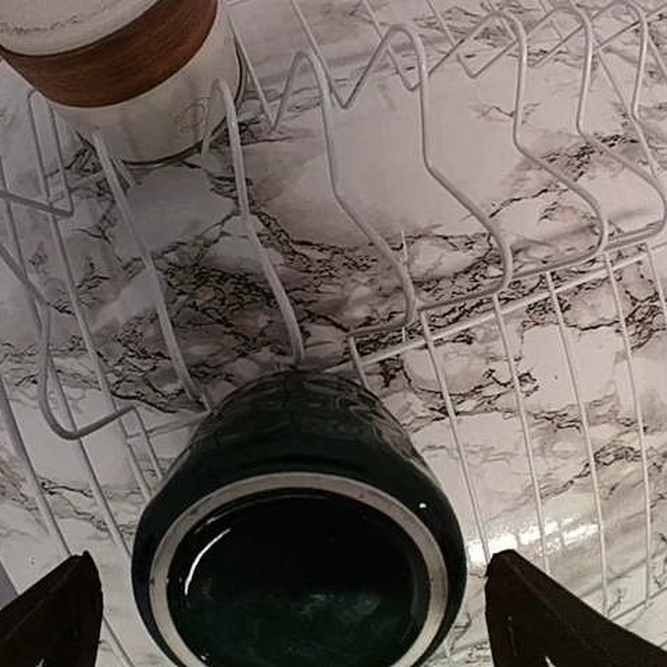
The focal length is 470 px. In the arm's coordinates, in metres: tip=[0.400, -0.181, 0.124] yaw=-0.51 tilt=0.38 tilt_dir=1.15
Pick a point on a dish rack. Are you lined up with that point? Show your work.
Dish rack: at (642, 552)
Spot straight below the gripper: (293, 581)
Error right in the image ≈ 0.200 m
Error up in the image ≈ -0.078 m, after correcting for the viewing angle (in raw pixels, the point is above the landing spot)
Image right, in the arm's axes = (cos(yaw), sin(yaw)) = (cos(-0.51), sin(-0.51)) = (0.873, -0.488)
Image up, in the arm's axes = (-sin(yaw), cos(yaw)) = (0.488, 0.873)
Move = error right × image right + error up × image up = 0.200 × (0.873, -0.488) + (-0.078) × (0.488, 0.873) = (0.137, -0.166) m
Target = tip + move = (0.400, -0.181) + (0.137, -0.166) = (0.537, -0.347) m
Distance to move = √(0.137² + (-0.166)²) = 0.215 m
Lined up (within 0.02 m)? 0.215 ≥ 0.02, so no
